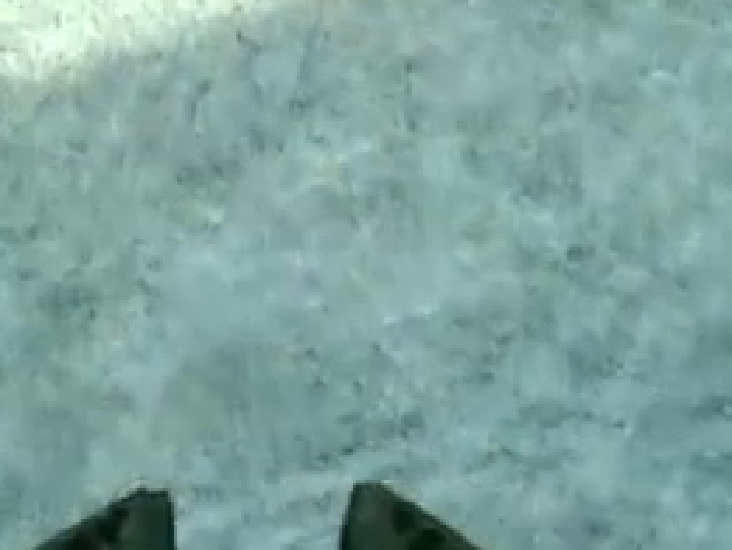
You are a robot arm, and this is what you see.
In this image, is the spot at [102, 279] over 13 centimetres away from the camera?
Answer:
Yes
